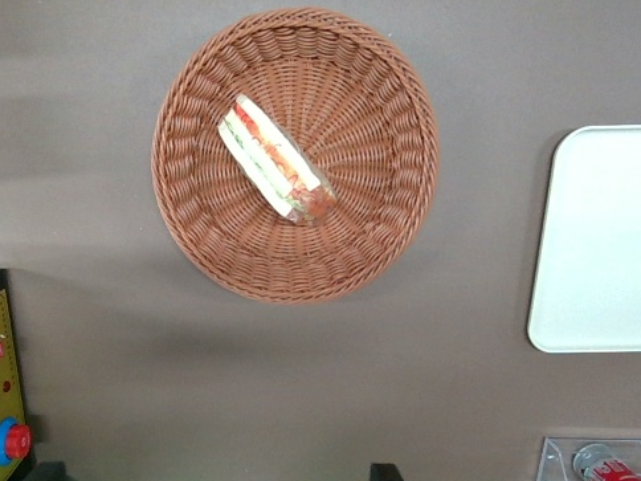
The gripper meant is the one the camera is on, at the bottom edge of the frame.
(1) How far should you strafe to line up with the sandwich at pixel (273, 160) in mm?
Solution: Right 26 mm
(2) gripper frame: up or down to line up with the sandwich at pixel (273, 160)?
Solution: Up
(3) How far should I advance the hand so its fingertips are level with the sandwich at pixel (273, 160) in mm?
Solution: 347 mm
